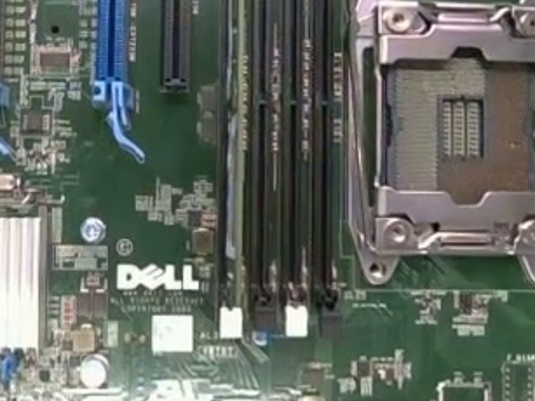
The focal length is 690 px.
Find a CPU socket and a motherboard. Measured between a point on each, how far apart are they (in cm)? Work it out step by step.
CPU socket: at (460, 121), depth ≈ 22.8 cm
Motherboard: at (232, 72), depth ≈ 22.6 cm
Offset in the image plane ≈ 7.8 cm
Depth offset = 22.8 - 22.6 = 0.2 cm
Distance = √(offset in the image plane² + depth offset²) = √(7.8² + 0.2²) = 7.8 cm
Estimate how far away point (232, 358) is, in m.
0.223
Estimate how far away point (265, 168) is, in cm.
22.4
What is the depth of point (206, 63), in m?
0.227
